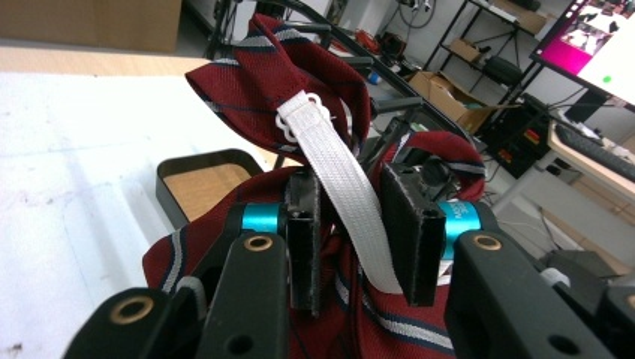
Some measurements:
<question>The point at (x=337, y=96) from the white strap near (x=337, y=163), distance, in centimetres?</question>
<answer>3.1 cm</answer>
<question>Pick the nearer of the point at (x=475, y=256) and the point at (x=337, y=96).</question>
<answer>The point at (x=475, y=256)</answer>
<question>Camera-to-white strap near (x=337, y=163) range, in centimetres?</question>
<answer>9.5 cm</answer>
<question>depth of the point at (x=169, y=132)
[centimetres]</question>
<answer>37.7 cm</answer>
